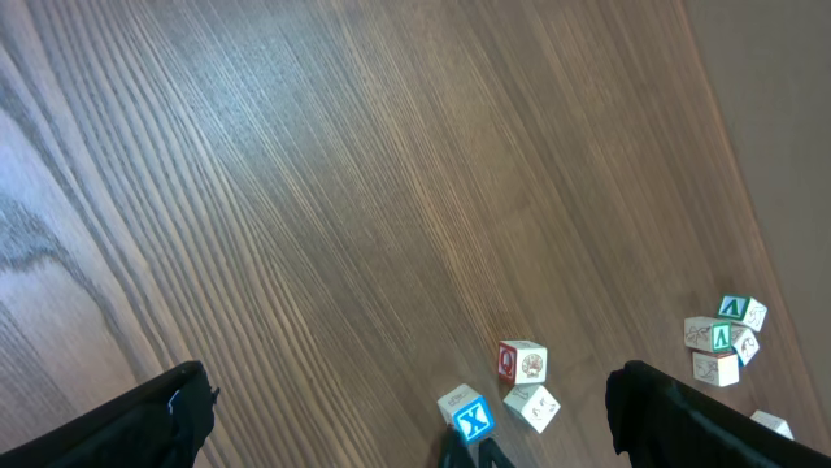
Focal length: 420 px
In the gripper frame, how far must I translate up or down so I'm aligned with the blue-faced cube at pixel 462,404, in mm? Roughly is fine. Just the number. Count down as positive.
+197

If the gripper were to line up with the blue-faced cube at pixel 462,404, would it shift left or right?
right

Tell me whether the horse cube at pixel 523,356 sits left of the fingers.
no

How far is the horse cube at pixel 523,356 beyond where the jaws currently end, along the gripper axis, in mm? Roughly is fine. Just the number.
200

Suppose you drive the end effector forward by 100 mm. Would you still come up short of the blue-faced cube at pixel 462,404?
yes

